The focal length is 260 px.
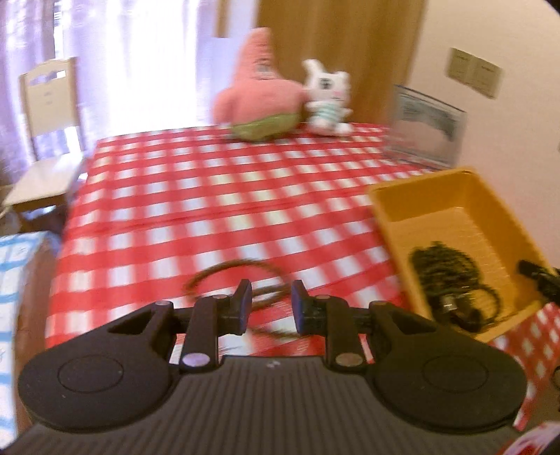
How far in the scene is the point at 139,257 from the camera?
11.18 inches

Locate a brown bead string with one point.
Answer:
[241,269]

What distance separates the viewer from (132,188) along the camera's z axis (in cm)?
37.5

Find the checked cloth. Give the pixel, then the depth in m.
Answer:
[210,223], 0.346 m

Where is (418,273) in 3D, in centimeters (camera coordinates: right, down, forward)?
(17.7, 6.3, 27.9)

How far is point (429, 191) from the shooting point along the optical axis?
1.203 ft

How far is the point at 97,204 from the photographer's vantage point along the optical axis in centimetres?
33.5

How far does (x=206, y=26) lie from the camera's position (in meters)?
1.00

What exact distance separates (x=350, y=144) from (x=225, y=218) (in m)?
0.39

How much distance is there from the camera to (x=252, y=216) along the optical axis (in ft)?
1.22

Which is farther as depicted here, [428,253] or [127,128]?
[127,128]

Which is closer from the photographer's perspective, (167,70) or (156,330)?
(156,330)

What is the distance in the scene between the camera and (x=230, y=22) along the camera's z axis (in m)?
0.66

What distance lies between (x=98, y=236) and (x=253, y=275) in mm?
215

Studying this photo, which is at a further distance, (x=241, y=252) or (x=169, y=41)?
(x=169, y=41)

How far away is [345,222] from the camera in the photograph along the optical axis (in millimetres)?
385

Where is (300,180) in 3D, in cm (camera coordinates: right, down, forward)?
(4.8, -7.2, 45.5)

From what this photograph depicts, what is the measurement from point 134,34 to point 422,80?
1287mm

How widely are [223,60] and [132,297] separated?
0.84 m
